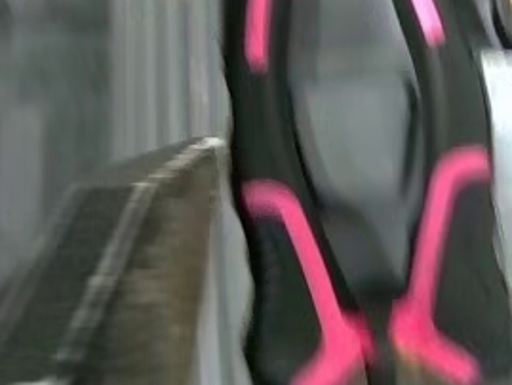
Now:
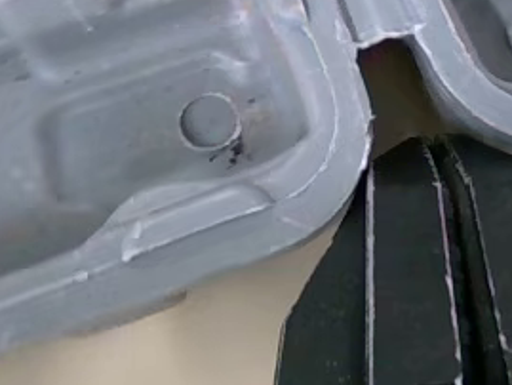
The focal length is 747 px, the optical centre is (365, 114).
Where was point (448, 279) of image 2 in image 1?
on the gripper
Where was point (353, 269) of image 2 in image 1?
on the gripper
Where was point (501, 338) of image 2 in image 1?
on the gripper
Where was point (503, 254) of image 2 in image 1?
on the gripper
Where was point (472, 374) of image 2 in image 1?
on the gripper
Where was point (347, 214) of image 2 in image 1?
on the gripper
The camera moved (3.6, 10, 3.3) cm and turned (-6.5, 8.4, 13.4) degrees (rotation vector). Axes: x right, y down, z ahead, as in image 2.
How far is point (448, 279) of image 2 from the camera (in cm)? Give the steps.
In image 1: it moves with the camera, so can't triangulate
Depth ≈ 6.7 cm
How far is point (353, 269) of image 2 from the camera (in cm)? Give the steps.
In image 1: it moves with the camera, so can't triangulate
Depth ≈ 7.1 cm
